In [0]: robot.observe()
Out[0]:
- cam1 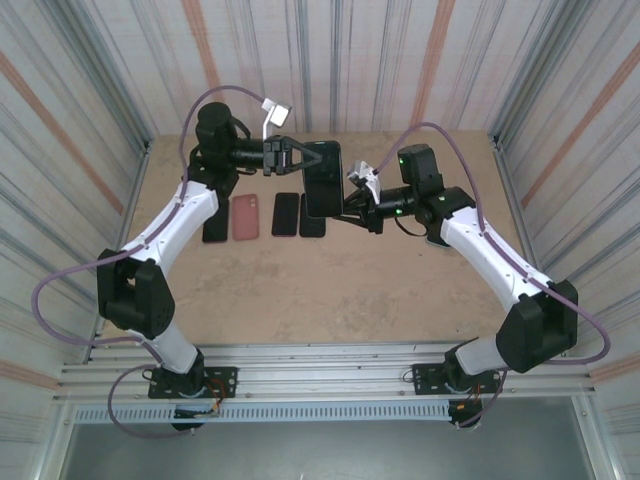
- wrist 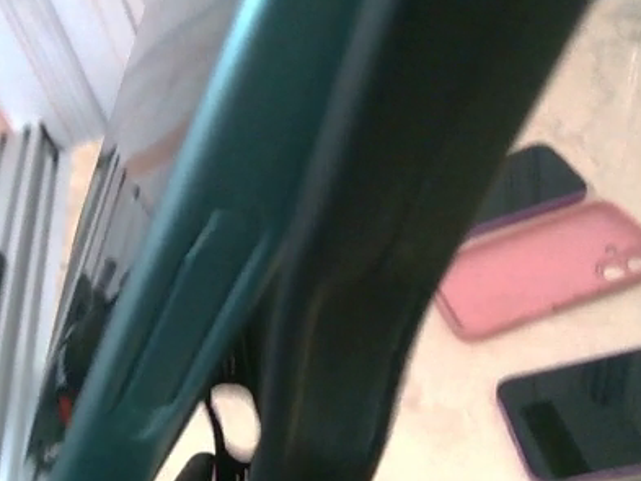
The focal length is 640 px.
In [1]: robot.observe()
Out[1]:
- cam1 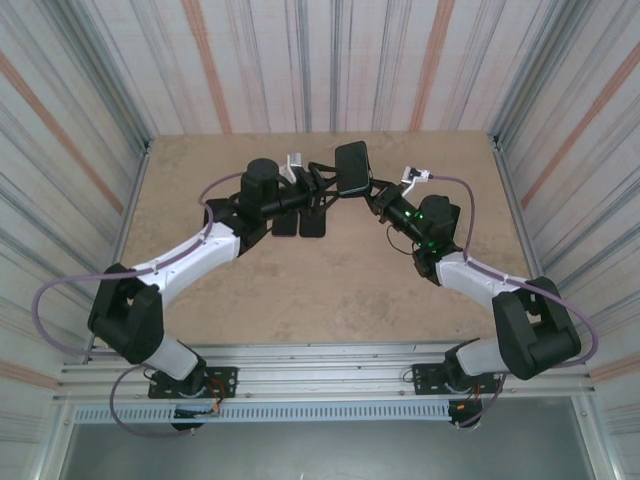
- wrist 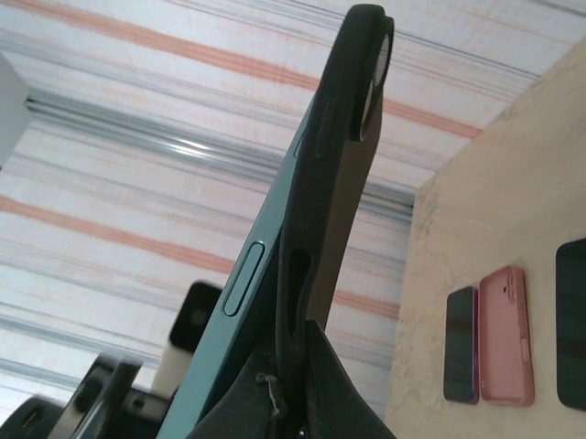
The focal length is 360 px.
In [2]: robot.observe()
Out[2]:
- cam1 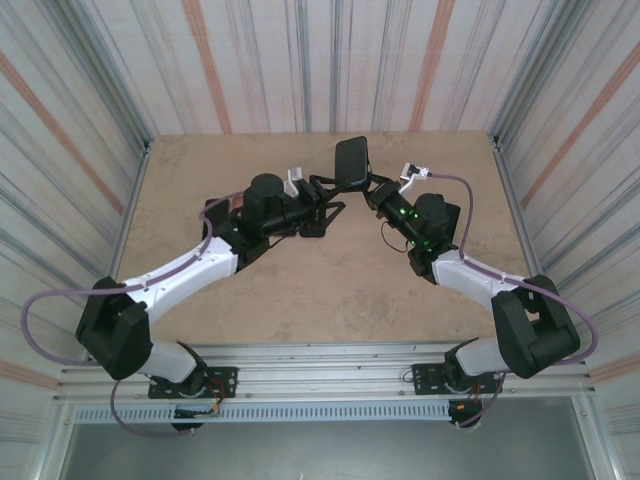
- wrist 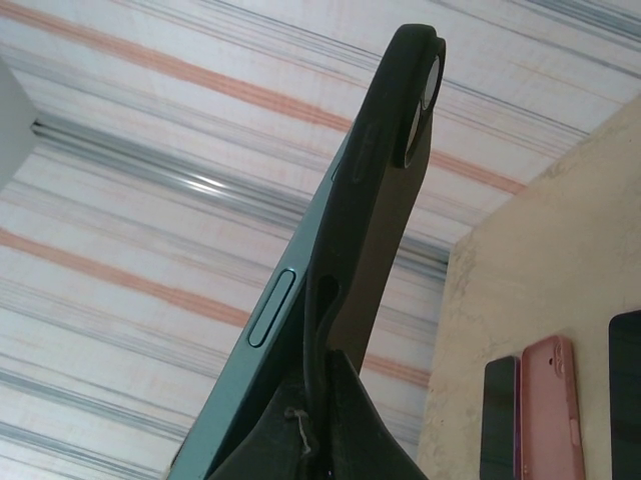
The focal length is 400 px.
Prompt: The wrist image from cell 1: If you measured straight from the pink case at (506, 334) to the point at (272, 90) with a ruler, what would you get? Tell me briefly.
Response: Close to 51.2 cm.

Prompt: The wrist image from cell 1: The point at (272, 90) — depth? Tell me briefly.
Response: The camera is 64.1 cm from the point at (272, 90).

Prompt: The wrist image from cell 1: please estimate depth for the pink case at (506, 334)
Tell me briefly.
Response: Roughly 40.1 cm.

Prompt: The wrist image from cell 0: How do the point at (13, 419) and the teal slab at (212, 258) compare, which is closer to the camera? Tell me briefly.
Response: It's the teal slab at (212, 258).

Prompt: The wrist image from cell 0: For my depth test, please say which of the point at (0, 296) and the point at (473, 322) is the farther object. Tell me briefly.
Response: The point at (0, 296) is more distant.

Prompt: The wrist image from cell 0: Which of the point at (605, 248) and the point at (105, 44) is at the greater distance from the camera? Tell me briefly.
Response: The farther one is the point at (105, 44).

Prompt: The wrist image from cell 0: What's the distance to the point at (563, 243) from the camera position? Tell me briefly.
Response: Close to 47.3 cm.

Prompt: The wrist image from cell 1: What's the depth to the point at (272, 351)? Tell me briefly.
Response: Estimated at 7.6 cm.

